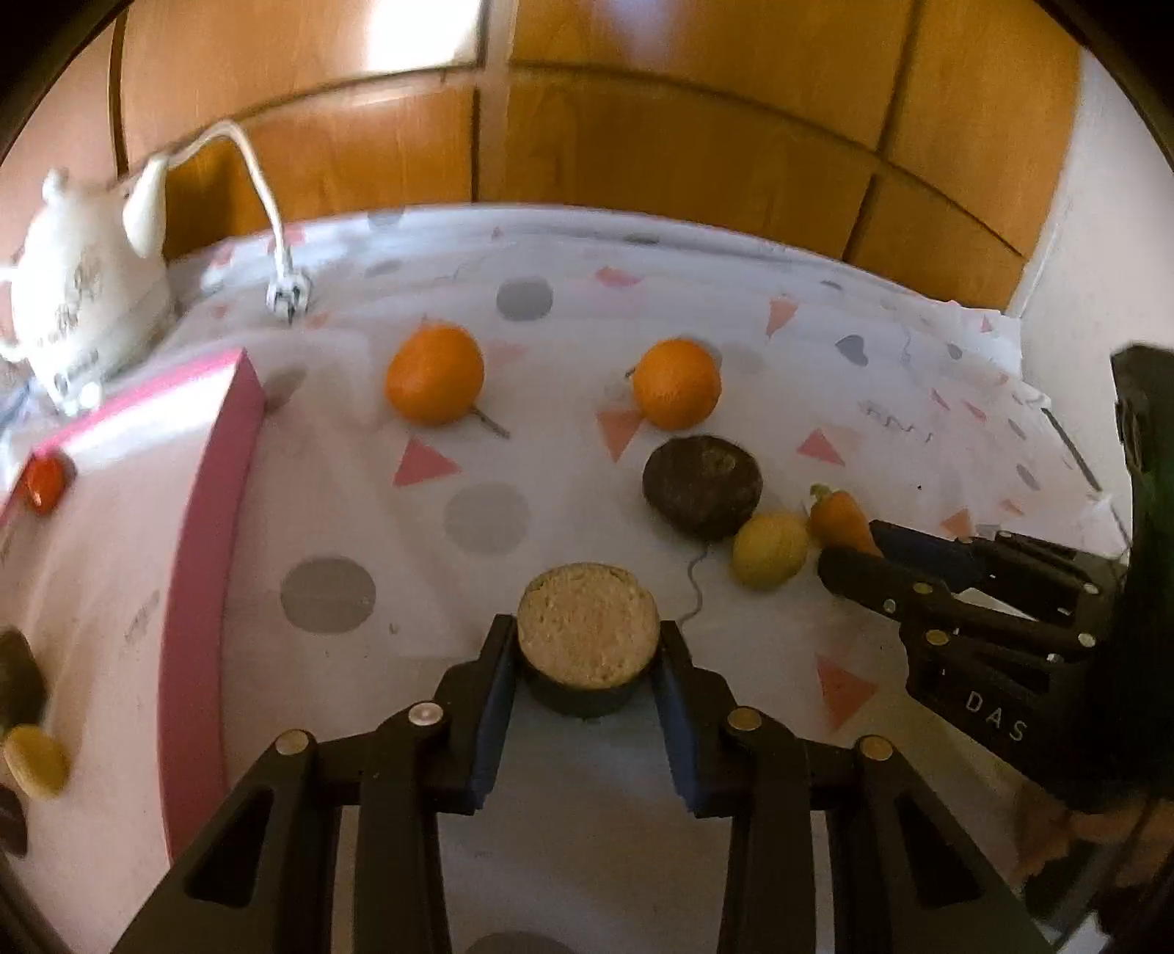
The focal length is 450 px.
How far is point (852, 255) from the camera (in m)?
0.370
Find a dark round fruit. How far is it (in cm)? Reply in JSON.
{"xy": [703, 481], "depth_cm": 14.4}
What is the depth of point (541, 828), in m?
0.088
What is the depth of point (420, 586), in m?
0.126
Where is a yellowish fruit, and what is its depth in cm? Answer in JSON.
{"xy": [772, 541], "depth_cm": 13.3}
